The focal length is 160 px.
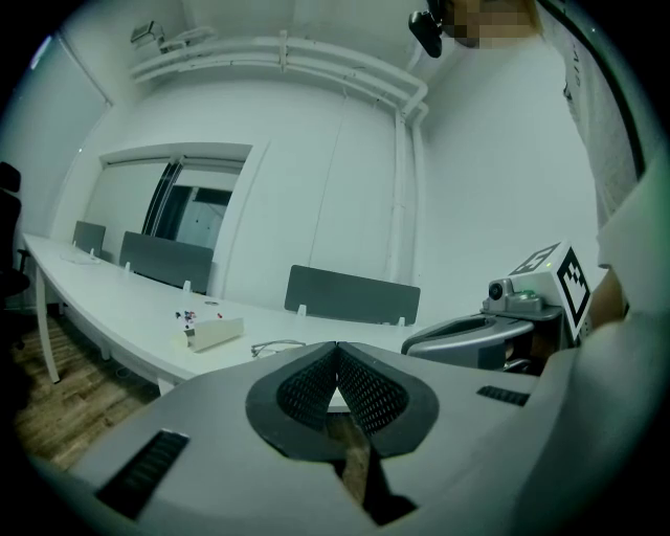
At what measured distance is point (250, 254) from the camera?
33.89 inches

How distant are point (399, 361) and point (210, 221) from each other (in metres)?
1.426

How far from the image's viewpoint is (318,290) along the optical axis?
2.676 feet

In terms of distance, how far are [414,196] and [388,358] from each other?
1.399 metres

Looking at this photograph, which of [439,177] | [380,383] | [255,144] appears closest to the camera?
[380,383]

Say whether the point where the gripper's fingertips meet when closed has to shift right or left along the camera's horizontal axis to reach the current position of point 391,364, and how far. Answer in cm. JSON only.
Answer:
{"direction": "right", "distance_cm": 2.1}

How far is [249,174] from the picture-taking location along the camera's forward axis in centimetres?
86.6

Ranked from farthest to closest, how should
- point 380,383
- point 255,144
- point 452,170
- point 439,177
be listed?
point 439,177, point 452,170, point 255,144, point 380,383

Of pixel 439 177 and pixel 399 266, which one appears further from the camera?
pixel 439 177

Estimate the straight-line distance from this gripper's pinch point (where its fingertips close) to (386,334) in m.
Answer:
0.671

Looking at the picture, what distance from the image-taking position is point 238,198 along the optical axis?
0.840 meters

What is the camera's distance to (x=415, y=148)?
1211 millimetres

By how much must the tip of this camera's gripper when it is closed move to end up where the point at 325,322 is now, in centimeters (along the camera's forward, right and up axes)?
(64.2, -5.9, -22.7)

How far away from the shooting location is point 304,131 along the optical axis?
100.4cm

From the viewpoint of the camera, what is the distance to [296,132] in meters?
0.989

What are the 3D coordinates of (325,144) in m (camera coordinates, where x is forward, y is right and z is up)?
(1.035, -0.079, 0.926)

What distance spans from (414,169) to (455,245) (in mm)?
779

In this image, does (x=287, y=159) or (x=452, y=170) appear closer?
(x=287, y=159)

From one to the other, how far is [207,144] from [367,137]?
1.303m

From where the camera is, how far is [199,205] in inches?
38.99

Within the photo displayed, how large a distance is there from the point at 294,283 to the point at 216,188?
1.025m

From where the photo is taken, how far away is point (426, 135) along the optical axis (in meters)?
1.350

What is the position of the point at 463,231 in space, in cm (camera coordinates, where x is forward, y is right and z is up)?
(94.0, 91.4, 24.5)

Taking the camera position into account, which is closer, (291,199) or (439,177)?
(291,199)

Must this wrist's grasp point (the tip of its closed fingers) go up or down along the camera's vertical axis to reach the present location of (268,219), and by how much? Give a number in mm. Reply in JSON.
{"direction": "up", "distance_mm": 339}

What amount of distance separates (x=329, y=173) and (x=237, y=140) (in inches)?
28.92

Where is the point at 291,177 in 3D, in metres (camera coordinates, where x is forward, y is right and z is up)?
(0.955, -0.292, 0.592)
